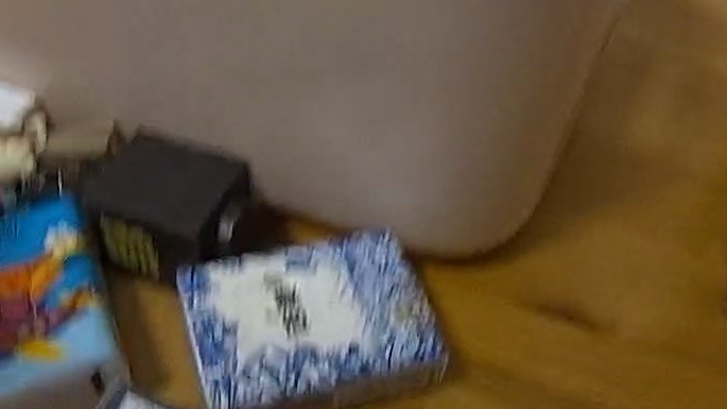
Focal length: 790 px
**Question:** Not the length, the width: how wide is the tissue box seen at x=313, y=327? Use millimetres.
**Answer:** 63 millimetres

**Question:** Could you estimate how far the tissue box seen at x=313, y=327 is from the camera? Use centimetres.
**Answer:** 20 centimetres

